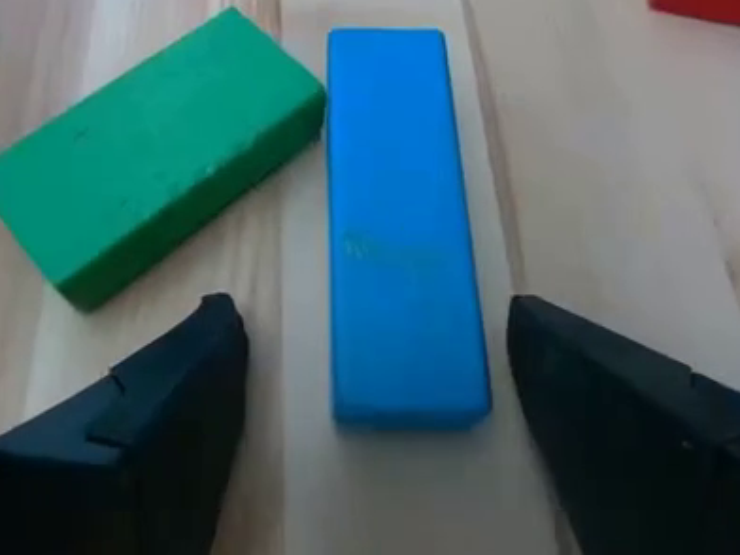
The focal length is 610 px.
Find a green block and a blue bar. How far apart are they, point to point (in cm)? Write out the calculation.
Green block: pixel (153, 150), depth ≈ 10.1 cm
Blue bar: pixel (406, 225), depth ≈ 9.7 cm
Offset across the image ≈ 4.3 cm
Depth offset = 10.1 - 9.7 = 0.4 cm
Total distance = sqrt(offset across the image^2 + depth offset^2) = sqrt(4.3^2 + 0.4^2) = 4.3 cm
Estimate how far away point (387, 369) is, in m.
0.088
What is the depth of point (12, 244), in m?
0.108
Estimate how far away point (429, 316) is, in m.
0.091
